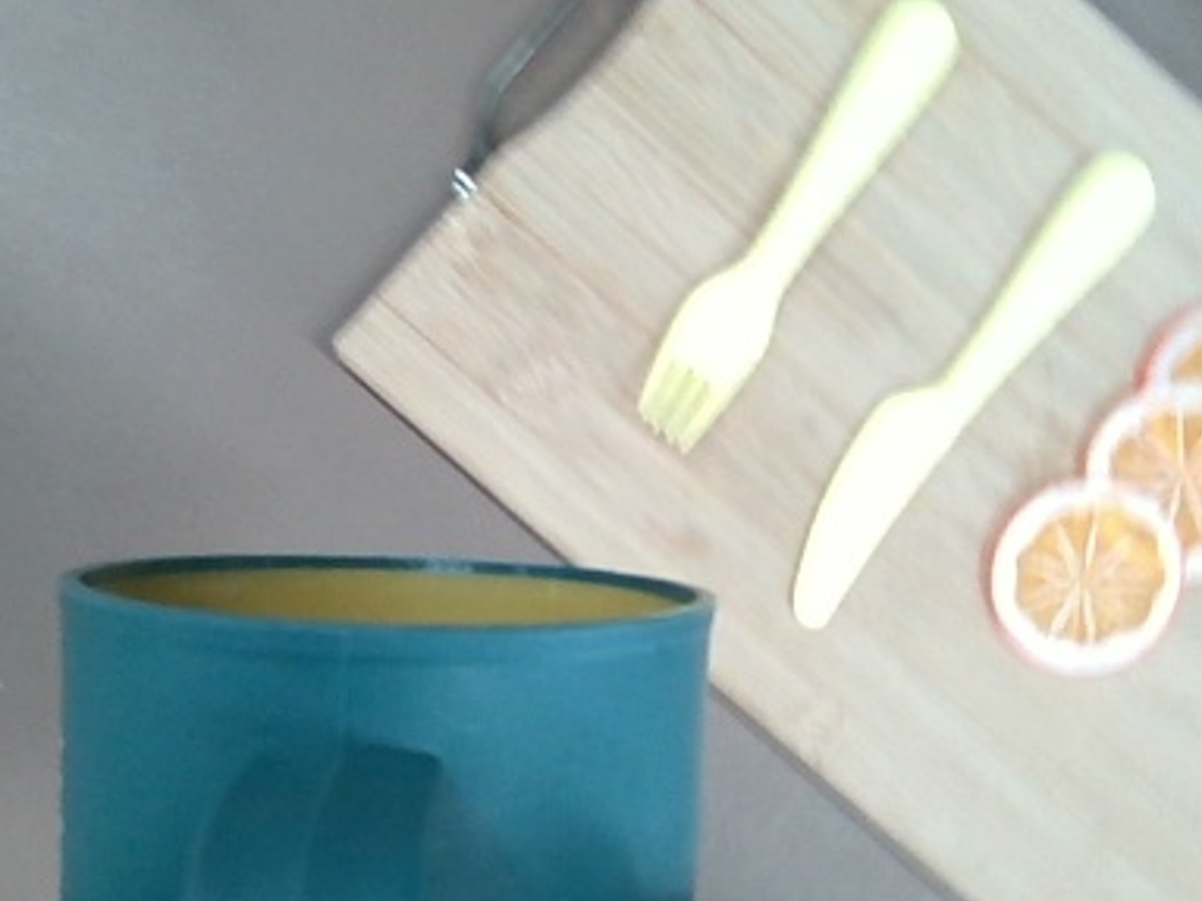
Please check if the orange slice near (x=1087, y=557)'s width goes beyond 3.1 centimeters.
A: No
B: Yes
B
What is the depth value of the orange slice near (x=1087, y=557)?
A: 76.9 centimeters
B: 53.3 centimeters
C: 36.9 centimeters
C
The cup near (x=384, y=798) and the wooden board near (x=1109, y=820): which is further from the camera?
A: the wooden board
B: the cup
A
